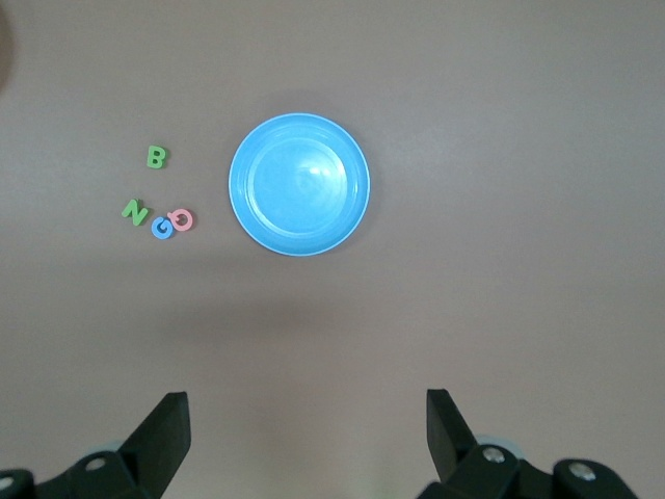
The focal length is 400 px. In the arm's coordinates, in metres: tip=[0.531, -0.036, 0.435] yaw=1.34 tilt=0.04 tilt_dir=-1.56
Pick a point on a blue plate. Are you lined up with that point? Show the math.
Blue plate: pixel (299, 184)
Spot straight below the gripper: (336, 254)
Offset right in the image ≈ -0.052 m
Offset up in the image ≈ 0.103 m
Image right, in the arm's axes = (cos(yaw), sin(yaw)) = (cos(1.34), sin(1.34)) = (0.229, 0.973)
Image up, in the arm's axes = (-sin(yaw), cos(yaw)) = (-0.973, 0.229)
Move = offset right * image right + offset up * image up = -0.052 * (0.229, 0.973) + 0.103 * (-0.973, 0.229) = (-0.112, -0.027) m
Target = tip + move = (0.531, -0.036) + (-0.112, -0.027) = (0.419, -0.063) m
Distance to move = sqrt((-0.112)^2 + (-0.027)^2) = 0.115 m
Lined up (within 0.02 m)? 0.115 >= 0.02, so no
